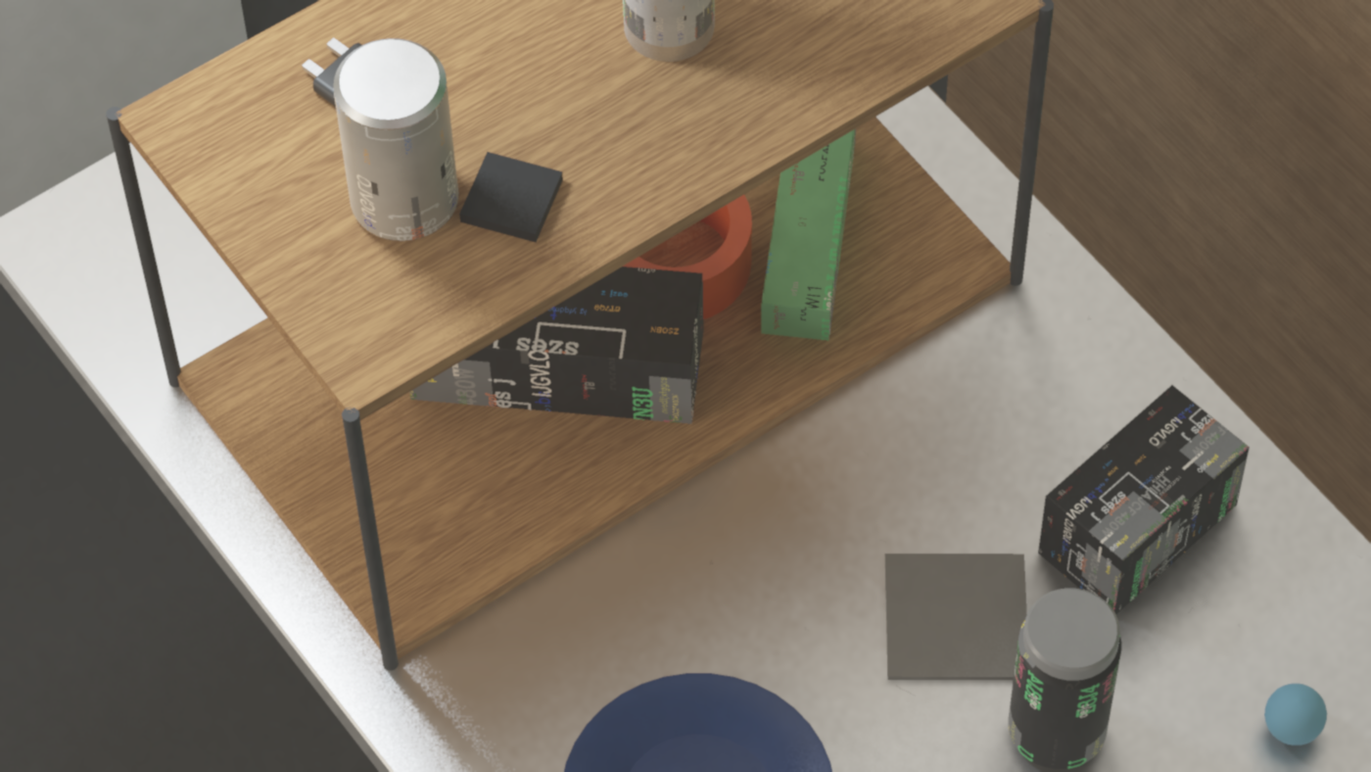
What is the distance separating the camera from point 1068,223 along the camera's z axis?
11.173 feet

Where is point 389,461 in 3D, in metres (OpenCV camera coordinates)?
(-0.200, 0.051, 2.572)

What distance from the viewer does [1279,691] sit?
2.448 meters

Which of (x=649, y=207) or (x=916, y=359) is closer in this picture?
(x=649, y=207)

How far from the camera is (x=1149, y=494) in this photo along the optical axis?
247.8 centimetres

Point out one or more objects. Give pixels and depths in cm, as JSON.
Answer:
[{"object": "can", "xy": [397, 139], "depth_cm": 221.7}, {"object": "jar", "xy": [1064, 678], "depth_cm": 235.2}]

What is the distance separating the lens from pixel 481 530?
8.341 ft

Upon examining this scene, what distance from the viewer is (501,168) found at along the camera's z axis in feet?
7.633

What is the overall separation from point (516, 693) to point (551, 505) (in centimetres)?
13.7

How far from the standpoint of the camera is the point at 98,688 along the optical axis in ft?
11.128

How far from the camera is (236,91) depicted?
7.780 ft

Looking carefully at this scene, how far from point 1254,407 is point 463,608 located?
101.2 centimetres

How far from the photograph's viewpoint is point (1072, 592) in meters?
2.372

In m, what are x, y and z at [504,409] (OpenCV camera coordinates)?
(-0.123, 0.016, 2.594)

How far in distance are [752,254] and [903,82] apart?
0.319 meters

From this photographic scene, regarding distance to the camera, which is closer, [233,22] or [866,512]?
[866,512]

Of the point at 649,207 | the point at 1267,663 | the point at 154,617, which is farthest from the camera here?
the point at 154,617

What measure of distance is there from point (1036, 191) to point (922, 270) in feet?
2.612
